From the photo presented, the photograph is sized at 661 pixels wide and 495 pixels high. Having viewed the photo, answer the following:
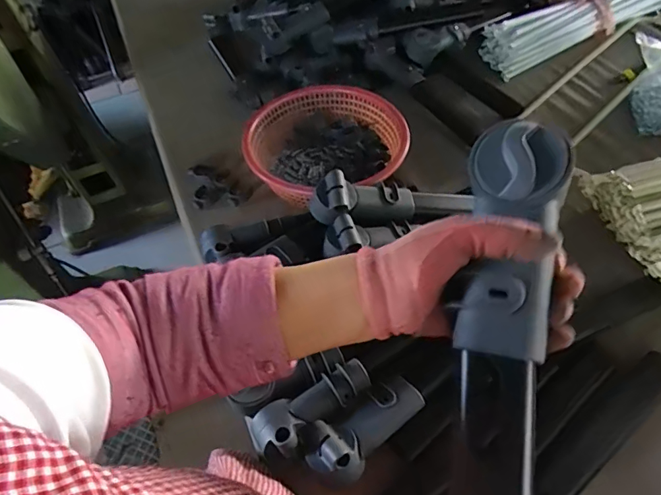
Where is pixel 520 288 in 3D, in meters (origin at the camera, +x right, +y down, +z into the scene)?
(0.119, 0.026, 0.282)

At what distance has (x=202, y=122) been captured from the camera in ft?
5.158

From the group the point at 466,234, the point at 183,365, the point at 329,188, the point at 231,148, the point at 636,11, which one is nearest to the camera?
the point at 466,234

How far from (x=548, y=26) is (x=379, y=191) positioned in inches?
27.78

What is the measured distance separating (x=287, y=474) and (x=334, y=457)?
82 millimetres

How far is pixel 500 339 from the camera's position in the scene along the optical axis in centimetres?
28.0

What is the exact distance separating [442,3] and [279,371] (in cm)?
108.0

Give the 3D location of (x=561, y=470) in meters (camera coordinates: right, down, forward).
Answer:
(0.277, 0.269, 0.539)

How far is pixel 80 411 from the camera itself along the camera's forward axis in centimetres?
27.0

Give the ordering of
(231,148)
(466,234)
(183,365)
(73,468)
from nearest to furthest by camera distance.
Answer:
(73,468) → (466,234) → (183,365) → (231,148)

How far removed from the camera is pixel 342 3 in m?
1.115

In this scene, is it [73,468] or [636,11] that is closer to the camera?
[73,468]

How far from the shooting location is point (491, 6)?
1103mm

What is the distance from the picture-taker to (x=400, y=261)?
0.985 feet

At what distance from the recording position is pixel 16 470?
17.0cm

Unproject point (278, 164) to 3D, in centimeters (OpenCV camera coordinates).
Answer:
(-10.5, -16.8, 92.4)

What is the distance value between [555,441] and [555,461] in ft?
0.077

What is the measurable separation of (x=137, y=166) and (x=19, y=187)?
0.539m

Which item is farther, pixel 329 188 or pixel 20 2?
pixel 20 2

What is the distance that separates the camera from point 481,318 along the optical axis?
0.287 meters

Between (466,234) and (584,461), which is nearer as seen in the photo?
(466,234)

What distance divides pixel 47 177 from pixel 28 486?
201.1cm

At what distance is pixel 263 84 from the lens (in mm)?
1135
